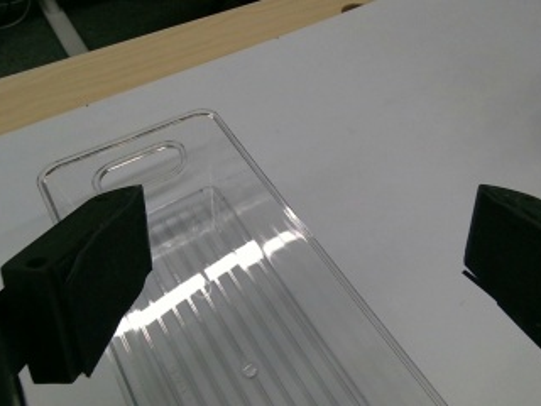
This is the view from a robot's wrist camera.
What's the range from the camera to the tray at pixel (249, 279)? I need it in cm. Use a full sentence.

The distance from the camera to the tray at pixel (249, 279) is 23.9 centimetres.

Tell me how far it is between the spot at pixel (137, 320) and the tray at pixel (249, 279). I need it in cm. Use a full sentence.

The Euclidean distance from the spot at pixel (137, 320) to the tray at pixel (249, 279) measures 7.0 centimetres.

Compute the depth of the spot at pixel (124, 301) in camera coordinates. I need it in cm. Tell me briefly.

The spot at pixel (124, 301) sits 8.3 centimetres from the camera.

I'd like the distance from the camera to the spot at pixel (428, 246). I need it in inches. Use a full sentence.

The camera is separated from the spot at pixel (428, 246) by 10.3 inches.

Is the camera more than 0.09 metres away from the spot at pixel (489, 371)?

yes

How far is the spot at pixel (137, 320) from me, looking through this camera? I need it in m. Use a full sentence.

Relative to the camera, the spot at pixel (137, 320) sits at a depth of 0.220 metres.

